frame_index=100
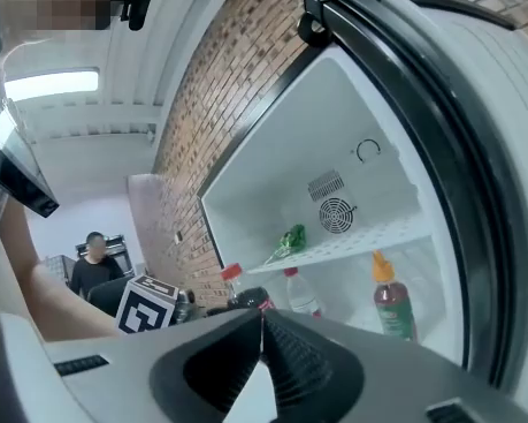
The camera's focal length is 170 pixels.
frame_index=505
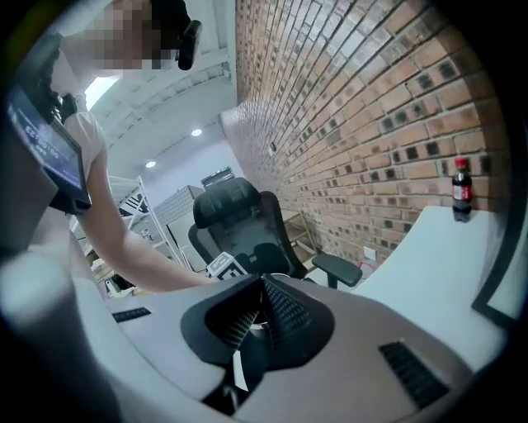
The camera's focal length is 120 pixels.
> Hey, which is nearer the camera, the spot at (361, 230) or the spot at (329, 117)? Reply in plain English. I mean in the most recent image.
The closer one is the spot at (329, 117).
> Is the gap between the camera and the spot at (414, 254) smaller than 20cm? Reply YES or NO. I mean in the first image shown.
NO.
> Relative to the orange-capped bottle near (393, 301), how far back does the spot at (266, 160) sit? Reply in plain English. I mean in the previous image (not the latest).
Something like 10.7cm.
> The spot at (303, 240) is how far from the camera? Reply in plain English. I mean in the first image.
Roughly 38.2cm.
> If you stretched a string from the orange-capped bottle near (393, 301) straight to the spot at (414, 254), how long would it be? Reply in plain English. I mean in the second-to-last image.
11.9cm
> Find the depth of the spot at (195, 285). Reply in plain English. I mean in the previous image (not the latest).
Looks like 158.9cm.
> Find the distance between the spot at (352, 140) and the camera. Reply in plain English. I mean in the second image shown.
43.7cm from the camera.
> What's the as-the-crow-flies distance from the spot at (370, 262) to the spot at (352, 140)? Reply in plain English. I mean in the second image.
approx 72.9cm
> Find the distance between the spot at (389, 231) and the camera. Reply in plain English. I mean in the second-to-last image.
It's about 20.9cm away.
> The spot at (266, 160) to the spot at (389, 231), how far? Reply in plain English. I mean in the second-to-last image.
That's roughly 22.9cm.
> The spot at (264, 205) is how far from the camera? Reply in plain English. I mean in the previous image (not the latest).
Roughly 48.2cm from the viewpoint.
